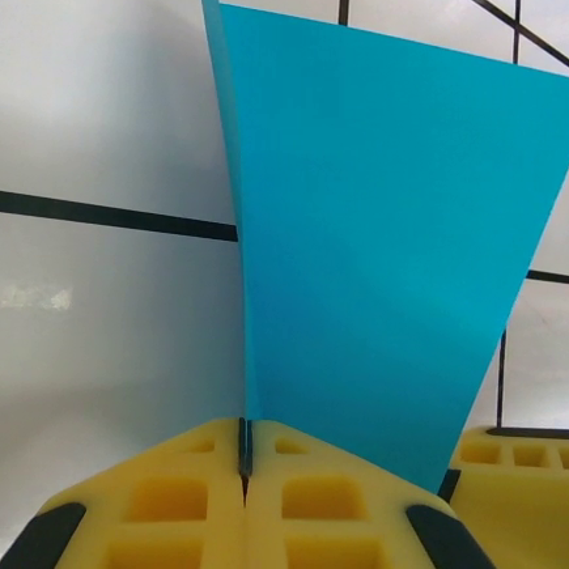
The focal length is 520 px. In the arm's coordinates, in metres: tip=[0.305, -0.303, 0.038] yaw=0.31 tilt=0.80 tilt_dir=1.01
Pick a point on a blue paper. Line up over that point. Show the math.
Blue paper: pixel (366, 332)
Where the gripper would land: (166, 411)
Gap right in the image ≈ 0.040 m
Gap up in the image ≈ 0.017 m
Image right, in the arm's axes = (cos(yaw), sin(yaw)) = (cos(0.31), sin(0.31)) = (0.952, 0.305)
Image up, in the arm's axes = (-sin(yaw), cos(yaw)) = (-0.305, 0.952)
Move = gap right × image right + gap up × image up = 0.040 × (0.952, 0.305) + 0.017 × (-0.305, 0.952) = (0.033, 0.028) m
New position = tip + move = (0.305, -0.303) + (0.033, 0.028) = (0.338, -0.275) m
Distance to move = √(0.033² + 0.028²) = 0.043 m
Lined up to begin with (within 0.02 m)? 0.043 ≥ 0.02, so no
